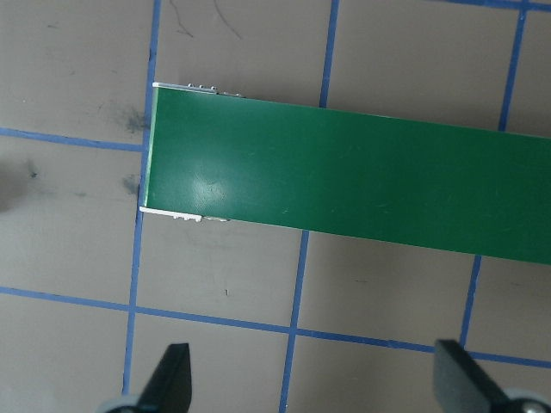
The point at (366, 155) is 70 millimetres above the tabletop.
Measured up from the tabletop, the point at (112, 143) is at 0 millimetres.
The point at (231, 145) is 70 millimetres above the tabletop.
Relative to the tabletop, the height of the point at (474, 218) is 70 millimetres.
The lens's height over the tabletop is 558 millimetres.
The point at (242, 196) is 71 millimetres above the tabletop.
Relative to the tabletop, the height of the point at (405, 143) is 70 millimetres.
